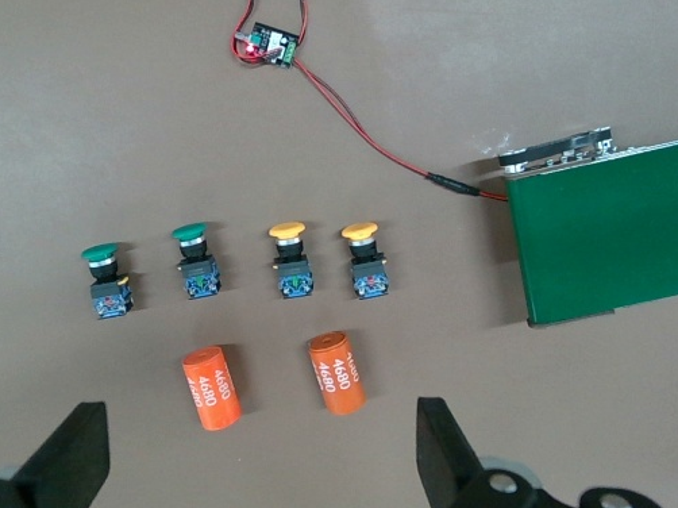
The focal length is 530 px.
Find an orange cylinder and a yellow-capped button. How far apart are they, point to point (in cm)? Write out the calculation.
Orange cylinder: at (205, 369), depth ≈ 56.6 cm
Yellow-capped button: at (284, 231), depth ≈ 55.4 cm
Difference in the image plane ≈ 17.2 cm
Depth difference = 56.6 - 55.4 = 1.2 cm
Distance = √(difference in the image plane² + depth difference²) = √(17.2² + 1.2²) = 17.2 cm
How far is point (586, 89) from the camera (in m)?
0.554
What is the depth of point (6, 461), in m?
0.632
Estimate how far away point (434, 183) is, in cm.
57.2
